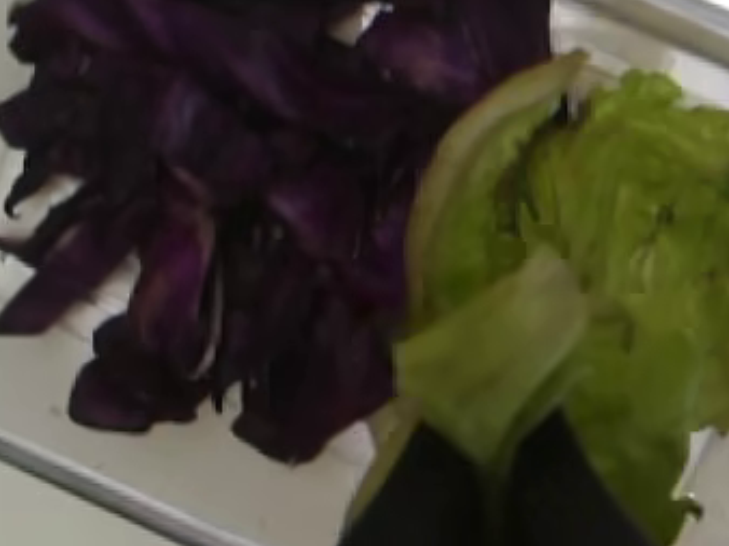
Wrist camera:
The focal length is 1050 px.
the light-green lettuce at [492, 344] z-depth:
11 cm
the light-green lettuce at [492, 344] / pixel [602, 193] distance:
10 cm
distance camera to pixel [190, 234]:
23 cm
